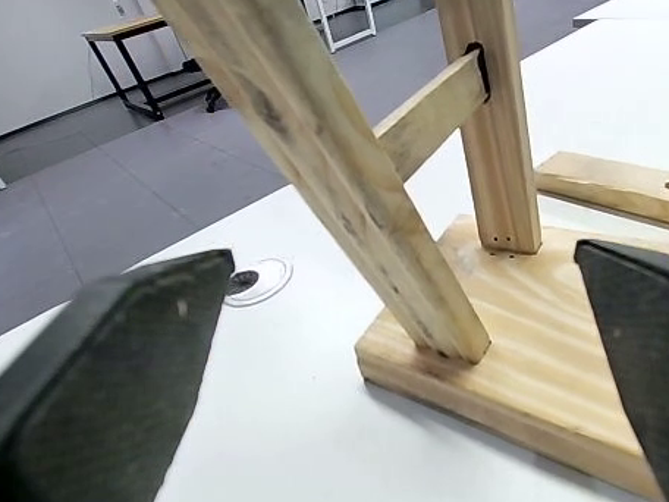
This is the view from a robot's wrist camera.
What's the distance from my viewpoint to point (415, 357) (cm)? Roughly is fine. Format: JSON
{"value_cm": 24}
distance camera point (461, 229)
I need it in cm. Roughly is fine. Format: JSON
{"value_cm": 32}
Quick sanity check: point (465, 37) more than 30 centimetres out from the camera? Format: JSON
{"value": false}
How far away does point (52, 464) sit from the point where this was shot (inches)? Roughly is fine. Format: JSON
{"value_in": 2}
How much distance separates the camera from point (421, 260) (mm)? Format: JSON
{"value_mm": 187}
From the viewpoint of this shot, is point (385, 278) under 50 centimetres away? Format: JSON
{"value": true}
